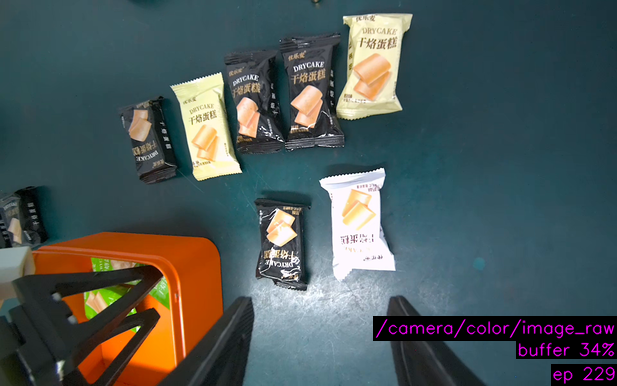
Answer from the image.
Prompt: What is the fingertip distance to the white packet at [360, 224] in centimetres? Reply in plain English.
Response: Measured from the fingertips, the white packet at [360, 224] is 10.6 cm away.

